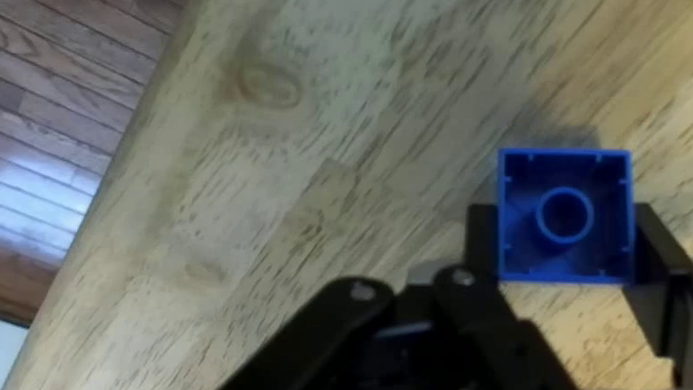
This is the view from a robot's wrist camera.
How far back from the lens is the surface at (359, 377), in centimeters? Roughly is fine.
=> 12
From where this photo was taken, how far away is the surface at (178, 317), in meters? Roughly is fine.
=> 0.22
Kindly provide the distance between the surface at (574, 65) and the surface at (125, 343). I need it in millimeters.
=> 165
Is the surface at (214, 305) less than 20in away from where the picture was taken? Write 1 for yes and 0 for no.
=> 1
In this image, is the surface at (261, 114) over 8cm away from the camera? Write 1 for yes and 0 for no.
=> 1
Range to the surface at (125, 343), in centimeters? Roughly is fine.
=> 23
